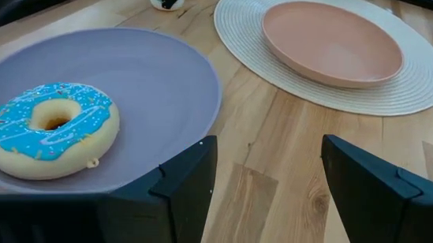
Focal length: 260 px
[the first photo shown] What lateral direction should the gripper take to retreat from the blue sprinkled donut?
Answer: Right.
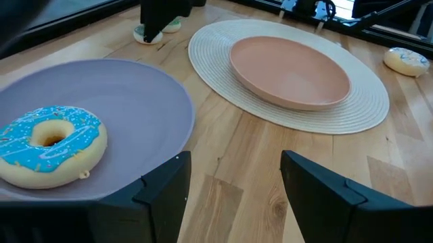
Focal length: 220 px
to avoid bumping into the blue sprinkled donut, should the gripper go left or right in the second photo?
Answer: Right.
